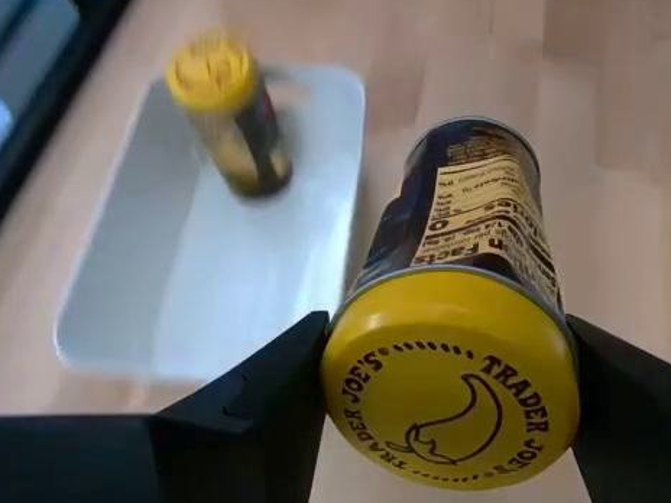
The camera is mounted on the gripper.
The estimated depth of the yellow-lidded jar at [456, 337] from the camera is 2.8 in.
In camera coordinates, pixel [459, 269] has a depth of 3.1 in.
The range from the camera to pixel [600, 440] is 2.9 in.
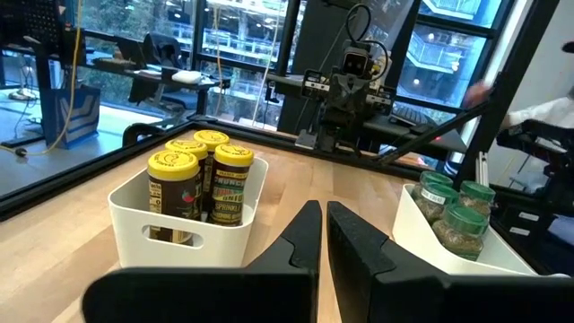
The estimated depth of pixel [200, 65] from the camera is 137.2 in.
In camera coordinates, the yellow-lidded jars at [231, 183] has a depth of 14.1 in.
The range from the camera to pixel [248, 192] is 17.9 in.
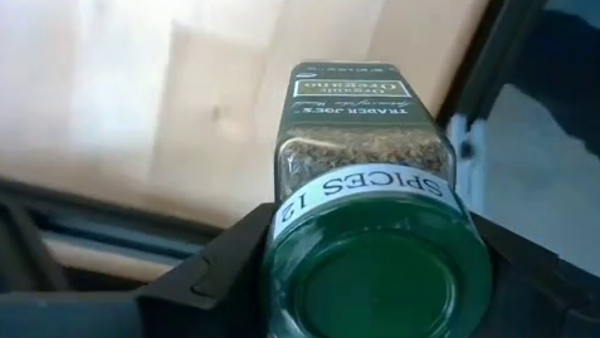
The estimated depth of the green-lidded spice jar at [360, 137] from the camera is 3.7 in.
In camera coordinates, pixel [383, 176] has a depth of 3.0 in.
The range from the camera to pixel [444, 156] is 3.7 in.
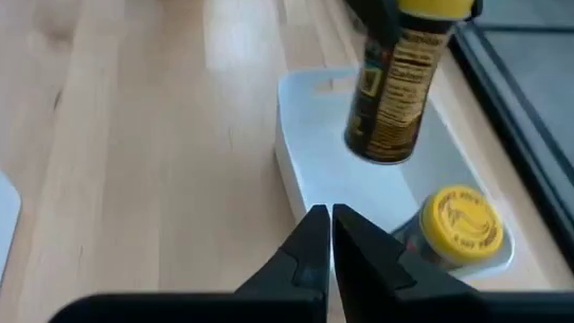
The estimated depth of pixel [368, 182] from the camera is 13.4 in.
In camera coordinates, the far-edge tray at [319, 160] has a depth of 13.6 in.
The range from the camera to pixel [65, 273] is 10.3 in.
